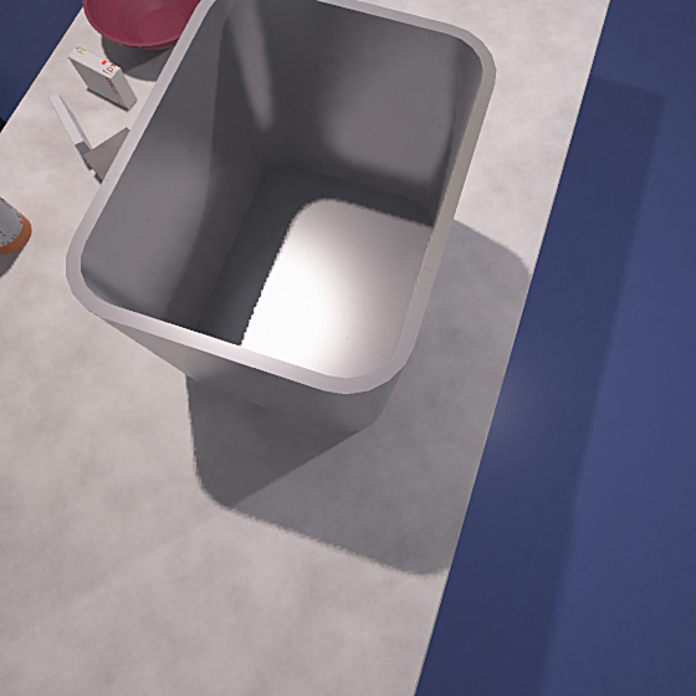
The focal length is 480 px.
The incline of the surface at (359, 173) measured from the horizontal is 90 degrees.
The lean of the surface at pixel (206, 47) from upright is 0 degrees.
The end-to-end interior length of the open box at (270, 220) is 247 millimeters.
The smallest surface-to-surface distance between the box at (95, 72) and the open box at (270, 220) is 178 millimeters.
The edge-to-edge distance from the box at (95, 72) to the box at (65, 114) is 39 millimeters.
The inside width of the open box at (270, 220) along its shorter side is 192 millimeters.
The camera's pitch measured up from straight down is 16 degrees.
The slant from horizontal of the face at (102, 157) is 0 degrees.
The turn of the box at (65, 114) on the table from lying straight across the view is 59 degrees.
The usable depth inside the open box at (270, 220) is 197 millimeters.
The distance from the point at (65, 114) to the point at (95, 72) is 57 millimeters.
